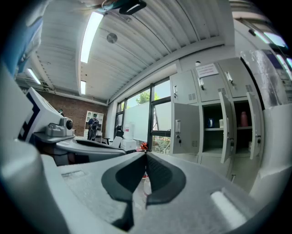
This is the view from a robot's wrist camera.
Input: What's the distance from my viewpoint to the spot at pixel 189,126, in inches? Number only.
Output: 21.1
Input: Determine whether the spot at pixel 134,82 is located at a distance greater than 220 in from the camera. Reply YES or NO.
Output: NO
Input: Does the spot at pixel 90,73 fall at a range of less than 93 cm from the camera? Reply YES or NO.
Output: NO
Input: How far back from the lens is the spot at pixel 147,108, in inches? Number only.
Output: 88.3
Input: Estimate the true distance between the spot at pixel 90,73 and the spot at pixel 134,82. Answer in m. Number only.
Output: 1.789
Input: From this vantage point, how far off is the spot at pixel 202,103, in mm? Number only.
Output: 547
